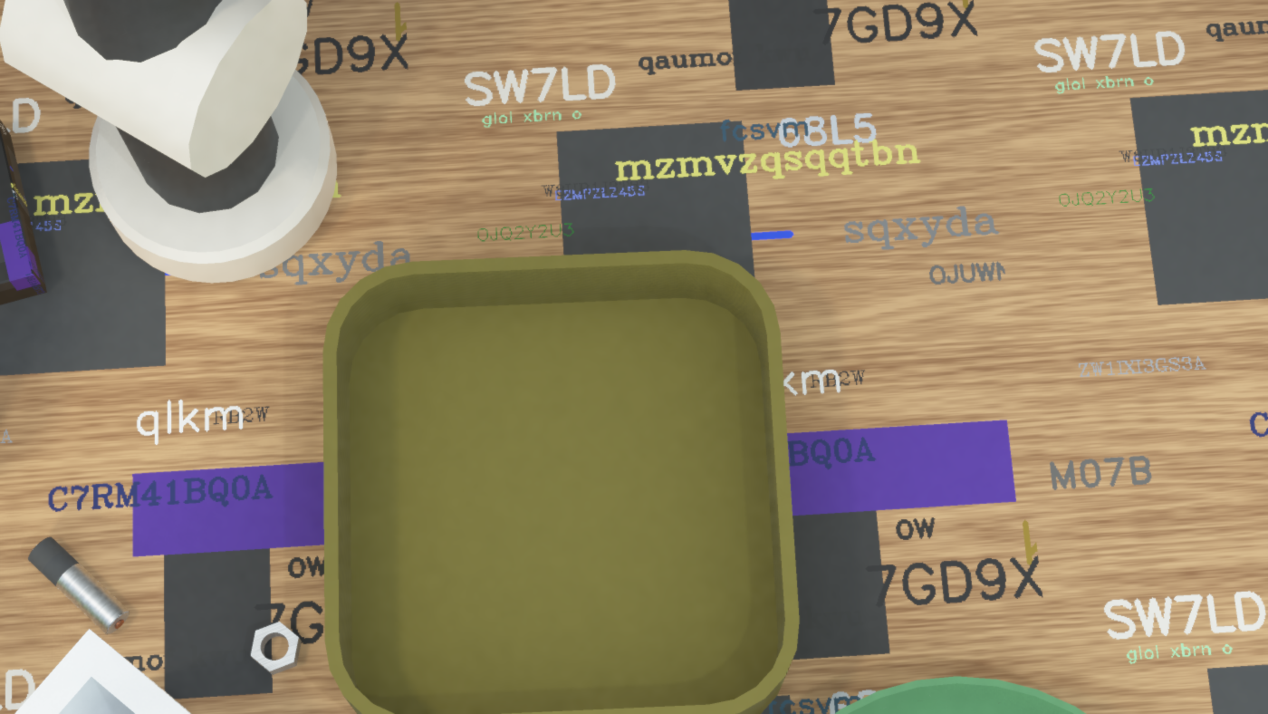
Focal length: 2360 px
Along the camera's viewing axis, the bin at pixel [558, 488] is 106.3 centimeters out.
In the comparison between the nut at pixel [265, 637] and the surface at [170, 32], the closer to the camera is the surface at [170, 32].
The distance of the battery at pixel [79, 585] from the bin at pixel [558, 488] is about 21.6 centimeters.
